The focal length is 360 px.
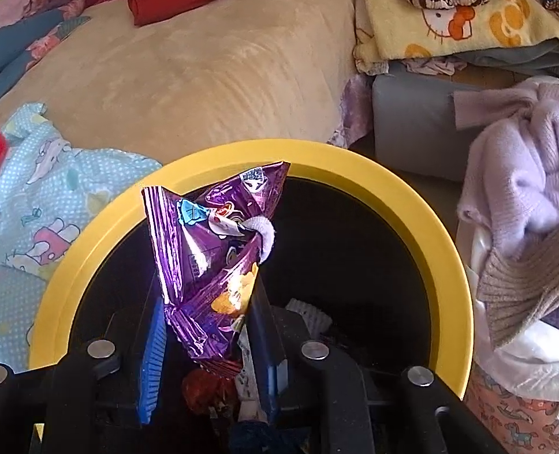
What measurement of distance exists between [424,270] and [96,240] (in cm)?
22.7

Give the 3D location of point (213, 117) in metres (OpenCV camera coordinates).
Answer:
(-0.073, -0.124, 0.386)

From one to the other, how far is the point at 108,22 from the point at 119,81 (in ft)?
1.57

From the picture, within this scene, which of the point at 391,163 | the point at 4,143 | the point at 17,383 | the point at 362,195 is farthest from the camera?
the point at 391,163

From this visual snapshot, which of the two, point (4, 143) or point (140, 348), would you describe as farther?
point (4, 143)

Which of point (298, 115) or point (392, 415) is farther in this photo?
point (298, 115)

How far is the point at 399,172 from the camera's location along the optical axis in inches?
29.54

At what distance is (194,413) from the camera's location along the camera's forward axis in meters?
0.33

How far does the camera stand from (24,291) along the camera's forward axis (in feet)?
0.85

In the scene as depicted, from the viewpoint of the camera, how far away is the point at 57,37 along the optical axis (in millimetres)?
817

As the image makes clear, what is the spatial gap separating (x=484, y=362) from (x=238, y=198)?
33.1 cm

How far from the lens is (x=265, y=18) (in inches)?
18.85

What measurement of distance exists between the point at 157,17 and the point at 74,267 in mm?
607

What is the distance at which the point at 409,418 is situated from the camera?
0.07 metres

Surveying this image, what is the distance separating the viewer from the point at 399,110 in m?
0.63

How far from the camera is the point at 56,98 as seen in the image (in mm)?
534

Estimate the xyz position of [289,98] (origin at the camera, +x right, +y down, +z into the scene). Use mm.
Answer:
(18, -178, 473)

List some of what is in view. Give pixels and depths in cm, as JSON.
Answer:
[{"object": "crumpled purple foil wrapper", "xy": [215, 271], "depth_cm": 10.8}]
